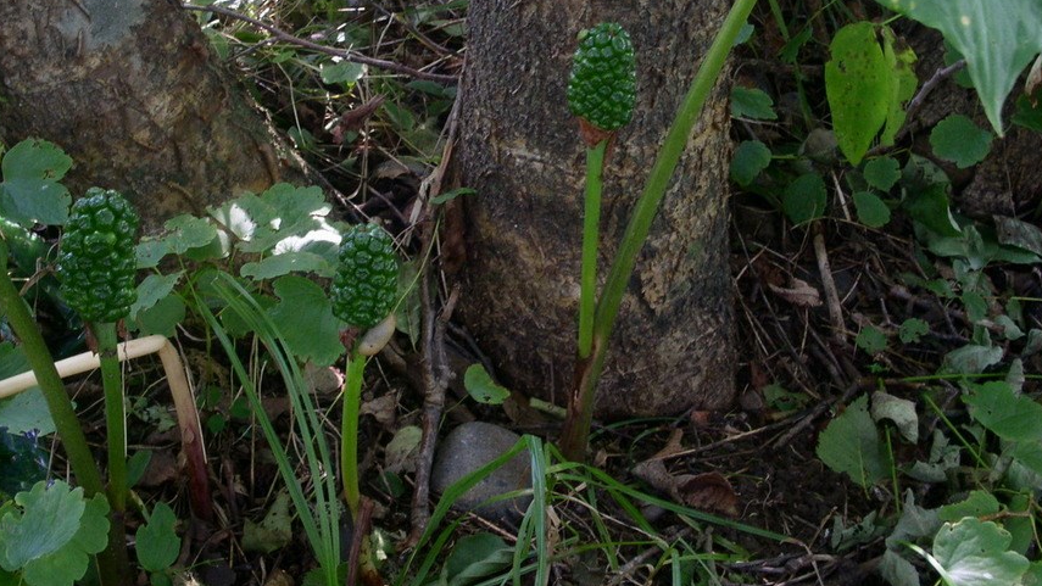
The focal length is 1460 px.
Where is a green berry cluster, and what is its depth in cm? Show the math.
Position in the image: (100, 256)
Edges: (96, 322), (101, 188)
Apparent size = √((101 − 96)² + (322 − 188)²) = 134 px
Physical size ≈ 5.5 cm
Depth = focal length × physical size / apparent size = 1460 × 5.5 / 134 = 59.9 cm
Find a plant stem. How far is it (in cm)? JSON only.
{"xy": [673, 157], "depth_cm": 66.3}
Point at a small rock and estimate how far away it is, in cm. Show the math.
Position in the image: (477, 456)
Edges: (451, 431), (522, 513)
Apparent size = √((522 − 451)² + (513 − 431)²) = 108 px
Physical size ≈ 5.8 cm
Depth = focal length × physical size / apparent size = 1460 × 5.8 / 108 = 78.4 cm
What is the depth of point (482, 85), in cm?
81.0
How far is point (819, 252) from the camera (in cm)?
91.1
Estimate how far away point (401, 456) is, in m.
0.79
